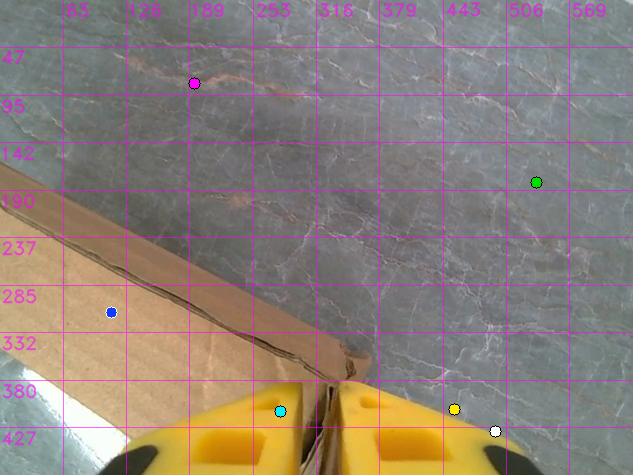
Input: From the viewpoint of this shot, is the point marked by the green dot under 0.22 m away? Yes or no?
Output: no
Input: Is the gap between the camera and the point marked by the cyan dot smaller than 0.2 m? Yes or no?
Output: yes
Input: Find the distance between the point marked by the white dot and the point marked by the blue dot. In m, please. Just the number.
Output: 0.257
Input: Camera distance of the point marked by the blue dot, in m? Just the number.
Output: 0.120
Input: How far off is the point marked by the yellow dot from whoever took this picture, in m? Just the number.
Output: 0.278
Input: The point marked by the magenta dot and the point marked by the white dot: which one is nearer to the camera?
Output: point marked by the white dot
